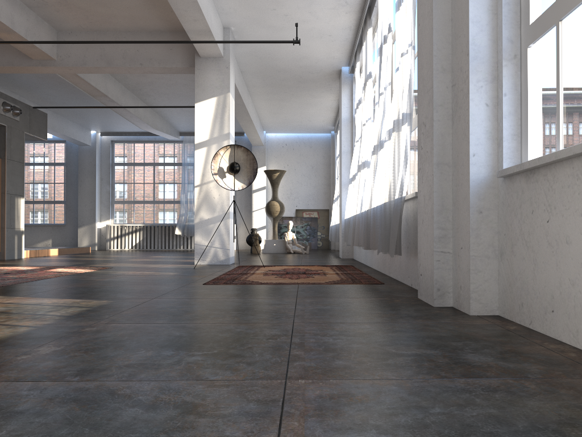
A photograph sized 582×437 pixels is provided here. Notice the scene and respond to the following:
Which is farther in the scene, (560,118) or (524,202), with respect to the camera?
(524,202)

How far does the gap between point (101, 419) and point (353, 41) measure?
28.6ft

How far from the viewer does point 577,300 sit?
217 cm

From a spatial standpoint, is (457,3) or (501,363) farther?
(457,3)

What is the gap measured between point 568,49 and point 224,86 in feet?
22.1

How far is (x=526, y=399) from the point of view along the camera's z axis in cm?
149

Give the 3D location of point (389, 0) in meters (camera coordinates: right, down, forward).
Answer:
(0.90, -2.71, 5.95)

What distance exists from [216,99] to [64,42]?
235 centimetres

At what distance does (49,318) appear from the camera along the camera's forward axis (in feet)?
9.72

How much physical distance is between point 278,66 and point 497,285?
8407 mm

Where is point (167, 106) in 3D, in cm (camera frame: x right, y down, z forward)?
(-324, -274, 1123)

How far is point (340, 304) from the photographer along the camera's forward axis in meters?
3.56

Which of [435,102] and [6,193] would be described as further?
[6,193]

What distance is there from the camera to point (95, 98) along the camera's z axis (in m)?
11.0

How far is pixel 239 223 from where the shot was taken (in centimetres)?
1732

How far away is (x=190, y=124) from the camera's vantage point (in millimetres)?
15865

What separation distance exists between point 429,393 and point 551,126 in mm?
1754

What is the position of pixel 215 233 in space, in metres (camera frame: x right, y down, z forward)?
(-1.62, 0.06, 8.41)

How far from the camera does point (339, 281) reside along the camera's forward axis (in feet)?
17.0

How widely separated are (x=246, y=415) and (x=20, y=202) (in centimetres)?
1117

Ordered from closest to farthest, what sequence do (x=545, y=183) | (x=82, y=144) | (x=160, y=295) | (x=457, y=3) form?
(x=545, y=183) < (x=457, y=3) < (x=160, y=295) < (x=82, y=144)

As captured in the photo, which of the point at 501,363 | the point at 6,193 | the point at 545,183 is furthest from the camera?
the point at 6,193

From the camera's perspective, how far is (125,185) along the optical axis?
17.2m
